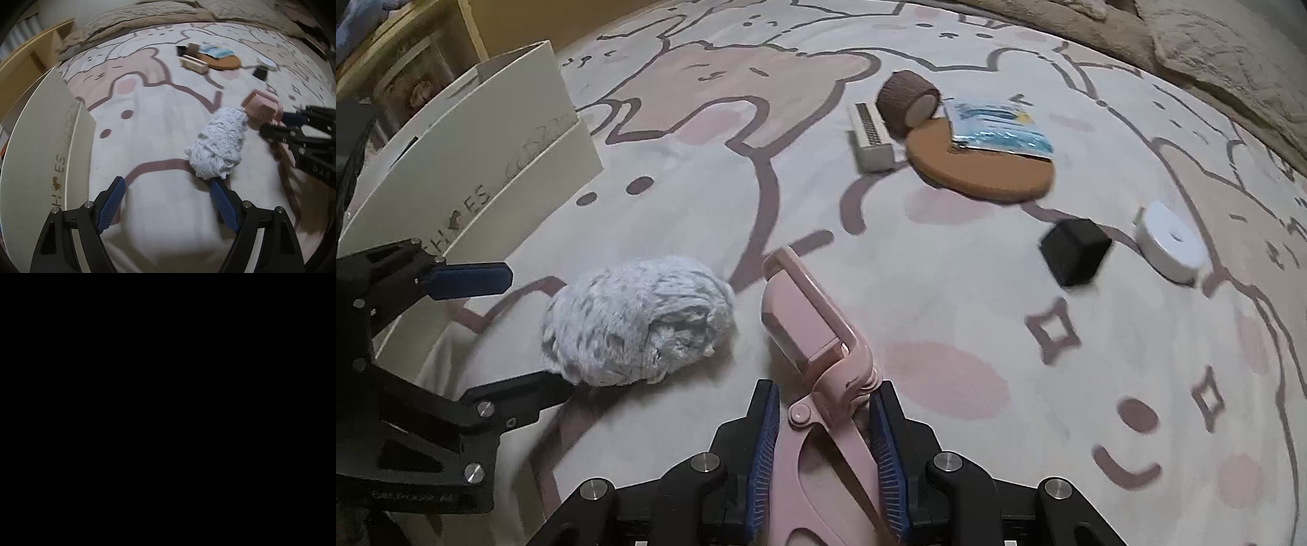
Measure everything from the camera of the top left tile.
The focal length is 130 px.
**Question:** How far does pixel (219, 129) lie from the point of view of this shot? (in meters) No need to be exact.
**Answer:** 0.10m from the camera.

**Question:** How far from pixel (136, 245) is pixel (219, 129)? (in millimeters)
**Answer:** My estimate is 137mm.

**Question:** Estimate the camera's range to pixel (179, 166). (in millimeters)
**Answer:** Its depth is about 134mm.

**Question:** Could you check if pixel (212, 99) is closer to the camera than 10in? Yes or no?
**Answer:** yes

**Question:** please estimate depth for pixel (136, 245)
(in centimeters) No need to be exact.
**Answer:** Close to 10cm.

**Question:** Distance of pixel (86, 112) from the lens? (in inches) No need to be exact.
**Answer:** It's 6in away.

